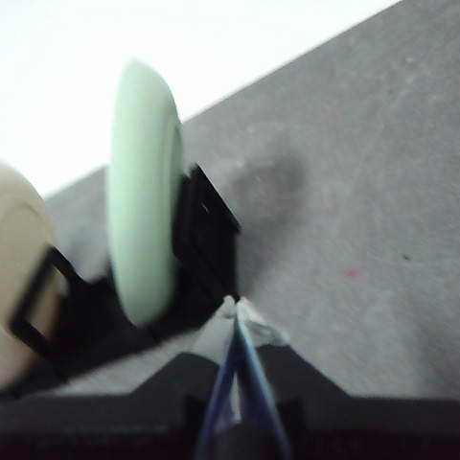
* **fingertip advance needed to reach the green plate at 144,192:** 133 millimetres
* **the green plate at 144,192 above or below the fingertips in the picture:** above
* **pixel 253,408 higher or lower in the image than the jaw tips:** lower
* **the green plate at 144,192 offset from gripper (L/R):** left 55 millimetres
